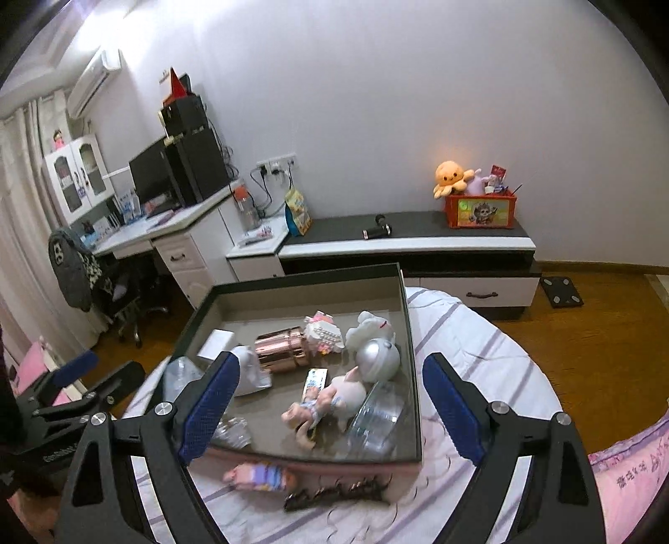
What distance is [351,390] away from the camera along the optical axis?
20.7 cm

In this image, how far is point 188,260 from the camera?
1.116 meters

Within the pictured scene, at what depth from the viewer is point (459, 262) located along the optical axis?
3.291ft

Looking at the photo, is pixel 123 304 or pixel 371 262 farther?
pixel 123 304

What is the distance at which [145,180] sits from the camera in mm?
1300

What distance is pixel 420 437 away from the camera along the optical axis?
15.3 centimetres

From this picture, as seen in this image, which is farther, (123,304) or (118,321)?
(118,321)

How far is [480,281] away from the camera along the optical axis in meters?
0.978

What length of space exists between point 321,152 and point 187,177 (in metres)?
0.687

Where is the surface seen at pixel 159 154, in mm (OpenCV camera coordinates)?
(-1031, -806, 1164)

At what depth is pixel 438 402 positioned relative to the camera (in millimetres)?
92

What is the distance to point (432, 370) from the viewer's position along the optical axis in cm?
10.2

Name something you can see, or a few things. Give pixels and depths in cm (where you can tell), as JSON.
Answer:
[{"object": "shiny copper can", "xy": [284, 350], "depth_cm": 26.2}, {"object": "doll", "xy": [330, 400], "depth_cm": 19.6}, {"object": "dark box", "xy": [412, 335]}, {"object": "pink block kitty", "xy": [324, 333], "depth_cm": 27.6}]

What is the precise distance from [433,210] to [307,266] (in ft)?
2.333

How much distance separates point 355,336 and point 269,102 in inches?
51.17

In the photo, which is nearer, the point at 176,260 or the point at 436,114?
the point at 436,114

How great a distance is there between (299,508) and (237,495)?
0.065m

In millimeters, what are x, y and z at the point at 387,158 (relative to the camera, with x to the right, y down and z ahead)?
(283, -625, 1121)
